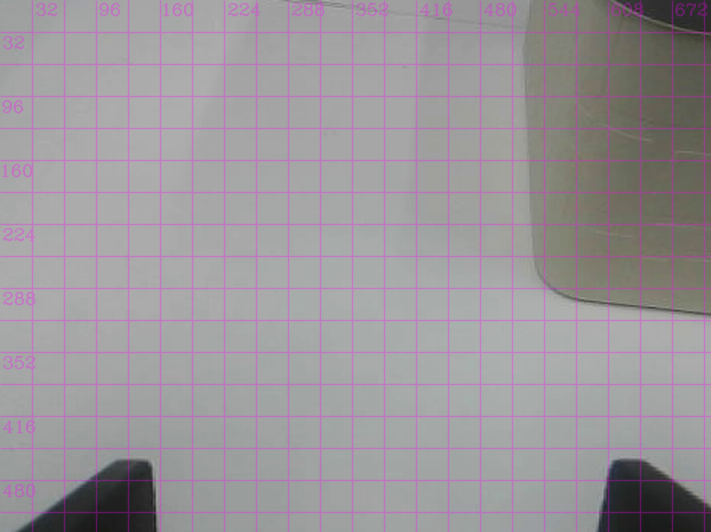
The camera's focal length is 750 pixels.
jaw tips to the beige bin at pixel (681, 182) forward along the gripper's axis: 28 centimetres
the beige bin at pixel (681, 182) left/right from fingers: 16 centimetres right
